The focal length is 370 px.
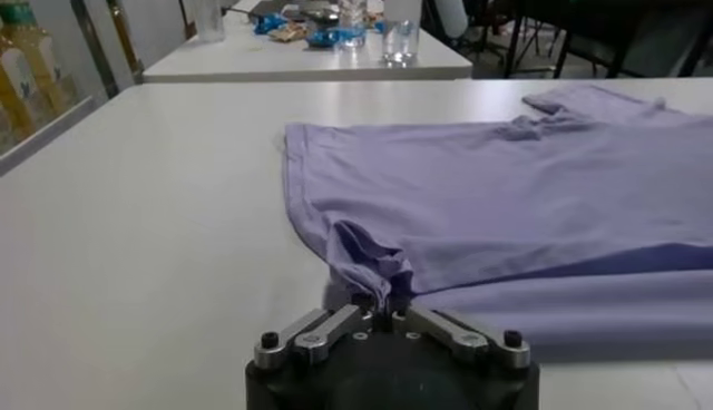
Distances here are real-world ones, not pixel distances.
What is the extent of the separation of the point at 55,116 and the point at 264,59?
0.362 meters

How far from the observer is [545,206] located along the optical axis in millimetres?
310

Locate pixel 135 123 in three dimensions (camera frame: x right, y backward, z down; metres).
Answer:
(-0.272, -0.448, -0.108)

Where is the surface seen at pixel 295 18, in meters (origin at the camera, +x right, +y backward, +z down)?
(-0.169, -1.010, -0.531)

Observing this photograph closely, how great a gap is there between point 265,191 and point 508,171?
0.767 feet

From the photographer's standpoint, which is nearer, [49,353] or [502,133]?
[49,353]

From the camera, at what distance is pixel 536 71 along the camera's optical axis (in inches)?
130.49

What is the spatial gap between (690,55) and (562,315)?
106.49 inches

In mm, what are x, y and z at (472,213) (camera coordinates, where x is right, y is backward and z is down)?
(96, -305, 2)

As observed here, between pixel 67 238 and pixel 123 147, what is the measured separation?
0.507ft

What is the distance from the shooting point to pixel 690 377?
190 mm

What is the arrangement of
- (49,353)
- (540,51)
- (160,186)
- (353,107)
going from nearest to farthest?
(49,353) < (160,186) < (353,107) < (540,51)

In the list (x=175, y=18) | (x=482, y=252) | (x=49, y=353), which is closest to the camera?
(x=49, y=353)

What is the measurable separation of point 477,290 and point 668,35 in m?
2.796

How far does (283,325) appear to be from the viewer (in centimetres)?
21.7

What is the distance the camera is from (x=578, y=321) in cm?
23.9

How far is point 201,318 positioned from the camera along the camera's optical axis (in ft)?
0.726

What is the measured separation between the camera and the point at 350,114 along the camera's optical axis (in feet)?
1.566

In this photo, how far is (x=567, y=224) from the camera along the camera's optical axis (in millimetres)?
293

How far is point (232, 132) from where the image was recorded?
431 mm

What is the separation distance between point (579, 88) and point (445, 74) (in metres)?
0.219

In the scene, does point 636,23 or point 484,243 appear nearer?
point 484,243

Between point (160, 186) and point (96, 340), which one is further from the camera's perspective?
point (160, 186)
